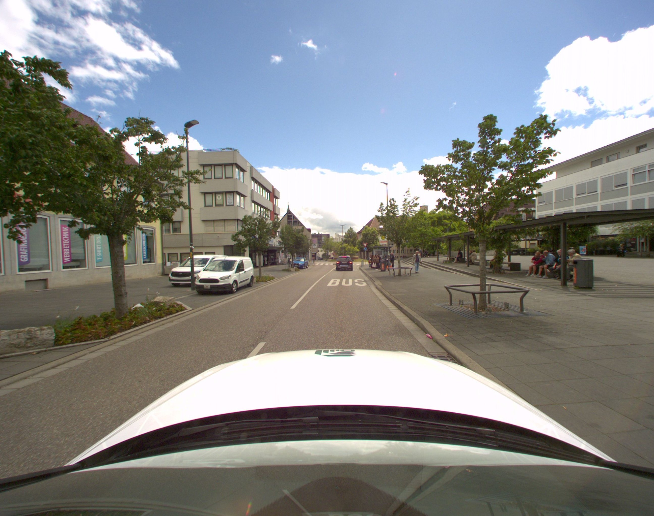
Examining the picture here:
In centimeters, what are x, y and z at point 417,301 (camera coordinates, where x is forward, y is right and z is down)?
(771, 272, 139)

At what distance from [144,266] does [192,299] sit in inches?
498

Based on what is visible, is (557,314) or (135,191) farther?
(135,191)

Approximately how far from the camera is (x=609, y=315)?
524 cm

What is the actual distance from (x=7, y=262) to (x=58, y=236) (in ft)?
7.79

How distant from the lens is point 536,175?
18.2 ft

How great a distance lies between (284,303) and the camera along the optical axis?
8414mm

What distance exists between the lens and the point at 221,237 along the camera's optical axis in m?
28.2

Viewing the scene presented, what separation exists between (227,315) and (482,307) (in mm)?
6874

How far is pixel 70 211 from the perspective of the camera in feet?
16.8

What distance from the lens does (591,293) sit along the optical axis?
7448 mm

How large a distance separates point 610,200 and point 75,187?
4642 cm

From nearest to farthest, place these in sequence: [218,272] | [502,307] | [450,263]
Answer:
[502,307]
[218,272]
[450,263]

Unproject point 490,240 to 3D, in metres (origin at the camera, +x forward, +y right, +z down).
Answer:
(14.13, 9.19, -0.91)

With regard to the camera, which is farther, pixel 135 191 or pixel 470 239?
pixel 470 239

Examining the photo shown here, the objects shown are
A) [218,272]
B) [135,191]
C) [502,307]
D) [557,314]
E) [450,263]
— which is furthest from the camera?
[450,263]

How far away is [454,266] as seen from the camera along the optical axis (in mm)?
19105

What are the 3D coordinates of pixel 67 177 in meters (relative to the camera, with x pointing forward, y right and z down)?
(4.59, -4.94, -1.47)

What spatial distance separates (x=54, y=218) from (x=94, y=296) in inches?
247

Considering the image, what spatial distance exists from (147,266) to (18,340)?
56.8 ft

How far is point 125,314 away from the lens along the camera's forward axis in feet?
19.9

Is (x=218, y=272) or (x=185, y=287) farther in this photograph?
(x=185, y=287)

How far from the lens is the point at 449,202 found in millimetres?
6530
